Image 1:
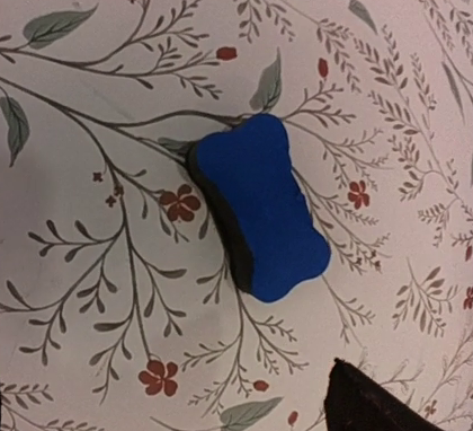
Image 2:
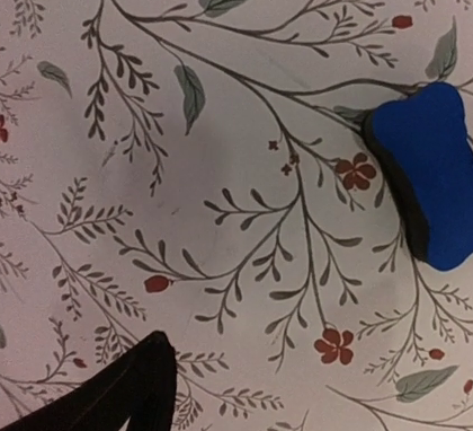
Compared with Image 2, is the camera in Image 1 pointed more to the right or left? right
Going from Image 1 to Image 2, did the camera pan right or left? left
